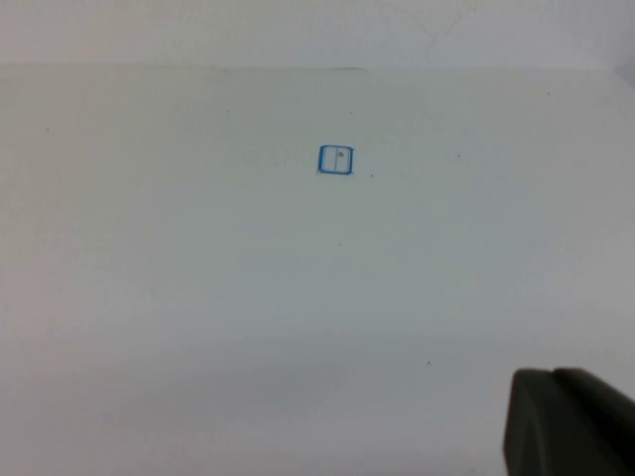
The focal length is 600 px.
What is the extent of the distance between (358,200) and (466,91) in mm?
190

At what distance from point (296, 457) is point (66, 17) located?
1.362 feet

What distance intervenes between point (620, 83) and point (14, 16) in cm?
52.0

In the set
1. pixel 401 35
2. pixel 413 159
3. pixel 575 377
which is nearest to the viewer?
pixel 575 377

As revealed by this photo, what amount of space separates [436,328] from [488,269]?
59 mm

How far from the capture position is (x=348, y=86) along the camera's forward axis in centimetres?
51.1

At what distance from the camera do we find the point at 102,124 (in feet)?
1.448

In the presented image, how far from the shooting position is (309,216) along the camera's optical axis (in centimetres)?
37.1

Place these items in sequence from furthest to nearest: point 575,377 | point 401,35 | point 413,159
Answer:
point 401,35, point 413,159, point 575,377

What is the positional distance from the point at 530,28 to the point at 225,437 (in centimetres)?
45.3

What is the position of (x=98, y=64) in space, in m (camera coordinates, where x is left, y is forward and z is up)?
(0.179, 0.515, 0.154)

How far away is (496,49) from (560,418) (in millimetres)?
511

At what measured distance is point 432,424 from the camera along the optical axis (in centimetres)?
26.5

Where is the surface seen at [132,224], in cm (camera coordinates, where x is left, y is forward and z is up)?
(10.5, 35.6, 1.2)

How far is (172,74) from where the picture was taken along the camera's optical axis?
51.0cm

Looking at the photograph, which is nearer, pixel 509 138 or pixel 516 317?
pixel 516 317

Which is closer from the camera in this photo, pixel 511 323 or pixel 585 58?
pixel 511 323

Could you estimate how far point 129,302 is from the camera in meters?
0.310

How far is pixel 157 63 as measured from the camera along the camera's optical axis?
0.523 metres

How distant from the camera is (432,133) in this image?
457 mm

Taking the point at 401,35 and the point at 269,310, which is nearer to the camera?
the point at 269,310

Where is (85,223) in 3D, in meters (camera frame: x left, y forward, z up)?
(0.131, 0.354, 0.012)

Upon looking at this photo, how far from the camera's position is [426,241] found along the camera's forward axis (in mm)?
358
